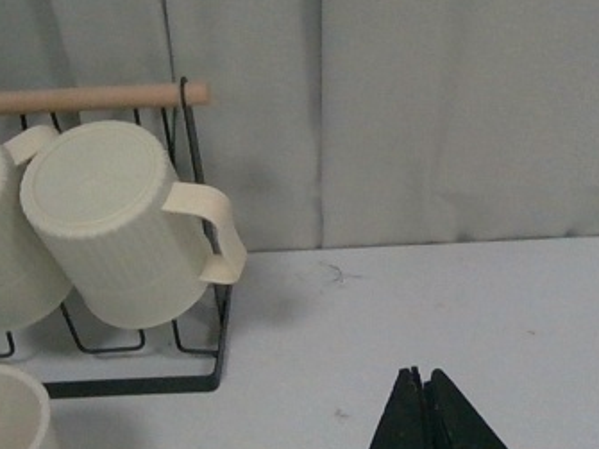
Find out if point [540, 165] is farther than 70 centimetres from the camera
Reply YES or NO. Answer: NO
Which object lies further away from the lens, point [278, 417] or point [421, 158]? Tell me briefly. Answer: Point [421, 158] is further away.
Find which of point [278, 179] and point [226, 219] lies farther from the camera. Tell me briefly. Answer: The more distant is point [278, 179].
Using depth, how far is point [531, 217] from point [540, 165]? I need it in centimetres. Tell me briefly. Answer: The distance is about 5.2 centimetres.
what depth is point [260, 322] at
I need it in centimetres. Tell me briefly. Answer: 50.5 centimetres.
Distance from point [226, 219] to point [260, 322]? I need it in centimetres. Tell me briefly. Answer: Just about 15.3 centimetres.
